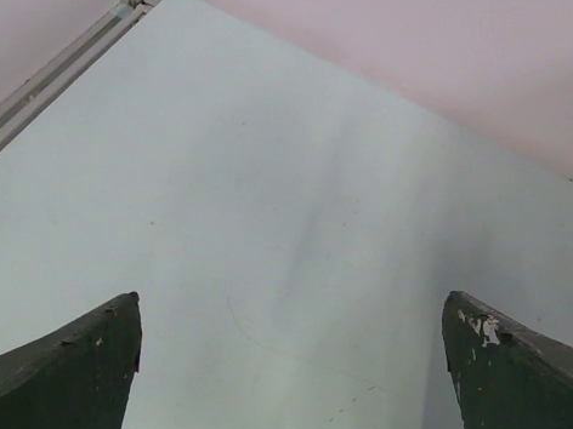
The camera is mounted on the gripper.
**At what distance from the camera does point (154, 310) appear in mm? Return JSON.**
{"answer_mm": 405}

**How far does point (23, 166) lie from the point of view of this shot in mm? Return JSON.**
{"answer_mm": 451}

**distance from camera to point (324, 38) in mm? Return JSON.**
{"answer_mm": 669}

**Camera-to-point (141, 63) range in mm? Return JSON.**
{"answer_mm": 572}

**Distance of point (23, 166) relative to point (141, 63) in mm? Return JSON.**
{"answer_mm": 185}

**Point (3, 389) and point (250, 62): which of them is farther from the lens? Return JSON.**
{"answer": "point (250, 62)"}

